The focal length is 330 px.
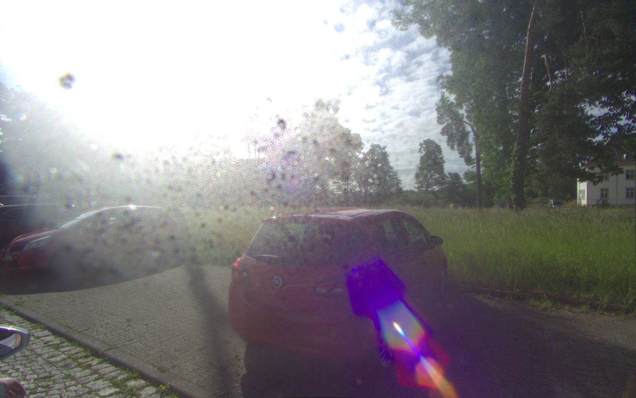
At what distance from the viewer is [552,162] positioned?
16884 mm

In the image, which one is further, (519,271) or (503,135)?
(503,135)

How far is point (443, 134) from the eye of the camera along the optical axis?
1752 inches

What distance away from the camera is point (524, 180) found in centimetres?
2134

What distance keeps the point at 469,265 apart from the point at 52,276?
863 cm

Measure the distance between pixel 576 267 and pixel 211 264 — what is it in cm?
763

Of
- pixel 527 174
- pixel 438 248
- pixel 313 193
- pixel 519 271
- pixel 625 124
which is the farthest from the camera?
pixel 313 193

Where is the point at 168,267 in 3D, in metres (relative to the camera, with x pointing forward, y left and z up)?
(7.97, 3.68, -1.47)

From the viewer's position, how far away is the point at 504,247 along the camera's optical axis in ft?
20.6

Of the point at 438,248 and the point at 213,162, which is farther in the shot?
the point at 213,162

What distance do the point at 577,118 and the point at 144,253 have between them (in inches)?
784

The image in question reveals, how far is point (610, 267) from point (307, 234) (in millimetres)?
4793

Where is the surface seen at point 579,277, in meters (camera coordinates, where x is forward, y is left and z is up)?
(5.20, -4.17, -1.12)

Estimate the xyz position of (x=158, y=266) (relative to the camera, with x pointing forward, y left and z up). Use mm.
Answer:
(8061, 3967, -1456)

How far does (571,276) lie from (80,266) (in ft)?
32.4

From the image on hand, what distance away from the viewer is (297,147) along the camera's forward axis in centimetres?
5843

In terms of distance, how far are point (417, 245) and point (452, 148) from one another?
43809mm

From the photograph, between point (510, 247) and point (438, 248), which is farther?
point (510, 247)

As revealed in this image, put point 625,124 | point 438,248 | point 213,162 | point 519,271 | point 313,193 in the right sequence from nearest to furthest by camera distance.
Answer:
point 438,248
point 519,271
point 625,124
point 313,193
point 213,162

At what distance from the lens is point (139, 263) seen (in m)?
8.48

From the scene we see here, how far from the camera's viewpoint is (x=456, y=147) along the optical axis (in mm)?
43392

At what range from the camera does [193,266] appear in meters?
8.22

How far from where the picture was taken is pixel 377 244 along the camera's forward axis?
9.99ft
